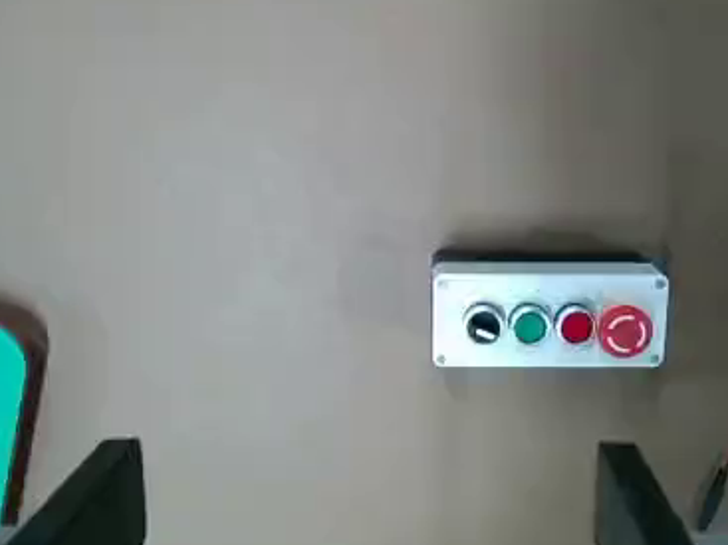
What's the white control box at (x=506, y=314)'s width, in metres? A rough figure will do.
That'd be about 0.08 m.
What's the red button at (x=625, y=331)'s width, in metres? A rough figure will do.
That'd be about 0.04 m.
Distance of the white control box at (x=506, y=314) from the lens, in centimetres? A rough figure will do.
Maybe 56 cm.
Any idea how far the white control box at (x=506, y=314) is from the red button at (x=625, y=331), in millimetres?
84 mm
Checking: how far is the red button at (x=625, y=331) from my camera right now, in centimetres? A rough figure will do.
Roughly 54 cm from the viewpoint.
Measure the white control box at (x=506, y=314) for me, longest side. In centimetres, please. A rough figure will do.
Roughly 17 cm.
